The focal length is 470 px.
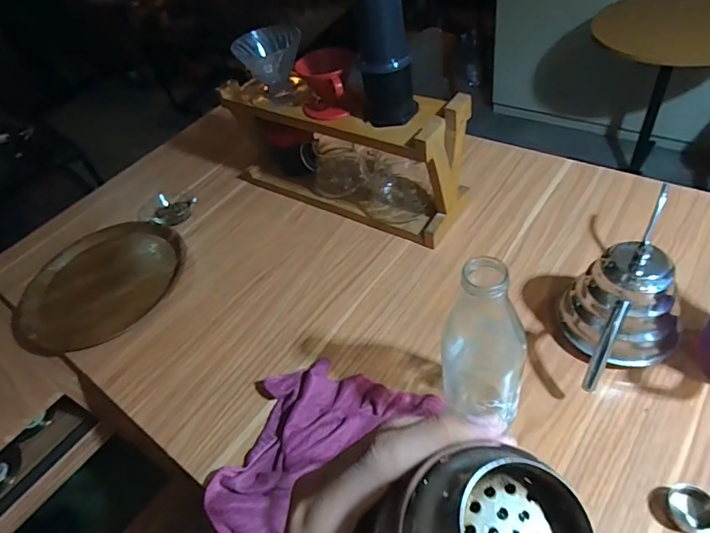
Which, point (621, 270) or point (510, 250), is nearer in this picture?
point (621, 270)

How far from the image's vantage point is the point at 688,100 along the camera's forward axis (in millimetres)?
2150

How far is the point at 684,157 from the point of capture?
7.445 feet

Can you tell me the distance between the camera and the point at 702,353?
57.7 centimetres

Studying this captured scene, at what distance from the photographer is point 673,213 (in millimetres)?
753

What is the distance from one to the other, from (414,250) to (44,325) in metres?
0.645

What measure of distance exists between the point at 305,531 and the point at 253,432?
46.8 cm

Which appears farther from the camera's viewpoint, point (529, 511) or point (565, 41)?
point (565, 41)

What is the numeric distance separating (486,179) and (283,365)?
1.657ft

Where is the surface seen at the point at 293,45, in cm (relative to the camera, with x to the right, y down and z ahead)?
(-10.1, -36.3, 77.2)

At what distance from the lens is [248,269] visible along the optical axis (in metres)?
0.841

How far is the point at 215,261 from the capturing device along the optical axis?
2.841ft

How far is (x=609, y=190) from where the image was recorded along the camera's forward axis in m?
0.812

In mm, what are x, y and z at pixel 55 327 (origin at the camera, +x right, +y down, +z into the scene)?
(-508, 104, 797)

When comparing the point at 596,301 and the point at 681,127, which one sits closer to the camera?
the point at 596,301

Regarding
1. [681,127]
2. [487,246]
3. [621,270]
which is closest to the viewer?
[621,270]

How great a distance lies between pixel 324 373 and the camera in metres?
0.645

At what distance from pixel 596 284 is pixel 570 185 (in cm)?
32.1

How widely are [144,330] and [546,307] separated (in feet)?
2.080

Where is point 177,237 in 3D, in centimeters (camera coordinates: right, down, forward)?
(-34.8, -5.6, 92.1)

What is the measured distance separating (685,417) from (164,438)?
2.134ft

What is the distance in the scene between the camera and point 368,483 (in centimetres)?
18.2

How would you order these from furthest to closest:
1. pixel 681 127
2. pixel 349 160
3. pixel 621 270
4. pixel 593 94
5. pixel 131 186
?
pixel 593 94
pixel 681 127
pixel 131 186
pixel 349 160
pixel 621 270
